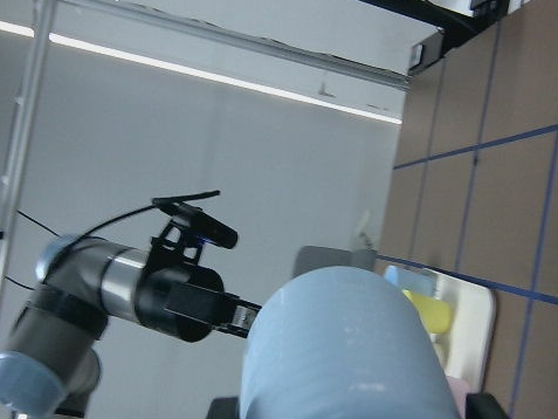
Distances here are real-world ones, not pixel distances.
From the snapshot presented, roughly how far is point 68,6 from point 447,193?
40.06 inches

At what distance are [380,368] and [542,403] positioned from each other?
64.6 centimetres

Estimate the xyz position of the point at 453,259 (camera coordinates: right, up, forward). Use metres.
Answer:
(0.323, -0.092, 0.990)

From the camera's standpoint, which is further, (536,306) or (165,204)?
(536,306)

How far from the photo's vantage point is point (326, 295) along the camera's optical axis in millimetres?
173

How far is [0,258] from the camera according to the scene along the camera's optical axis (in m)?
1.305

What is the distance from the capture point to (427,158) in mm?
1212

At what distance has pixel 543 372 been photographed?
67.2 cm

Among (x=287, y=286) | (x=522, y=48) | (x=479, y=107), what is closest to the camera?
(x=287, y=286)

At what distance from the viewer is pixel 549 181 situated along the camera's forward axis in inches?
29.13

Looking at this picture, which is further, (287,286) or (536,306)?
(536,306)

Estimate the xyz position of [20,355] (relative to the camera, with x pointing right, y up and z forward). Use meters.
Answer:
(-0.241, -0.136, 0.519)

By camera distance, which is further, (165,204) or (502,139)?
(502,139)

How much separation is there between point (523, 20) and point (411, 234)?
50.6cm

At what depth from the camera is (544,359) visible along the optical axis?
67.6 centimetres

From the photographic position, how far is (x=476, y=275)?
2.930 ft

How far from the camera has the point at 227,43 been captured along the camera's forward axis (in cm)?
142.7

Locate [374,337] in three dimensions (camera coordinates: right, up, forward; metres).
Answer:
(0.026, -0.035, 0.148)

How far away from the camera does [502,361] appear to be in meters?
0.770

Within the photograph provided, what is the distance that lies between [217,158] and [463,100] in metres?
1.647

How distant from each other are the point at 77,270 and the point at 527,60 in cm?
74.4

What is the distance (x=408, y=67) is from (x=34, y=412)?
126.6 cm

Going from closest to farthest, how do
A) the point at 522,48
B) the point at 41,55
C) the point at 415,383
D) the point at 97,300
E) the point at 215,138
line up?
the point at 415,383 < the point at 97,300 < the point at 522,48 < the point at 41,55 < the point at 215,138
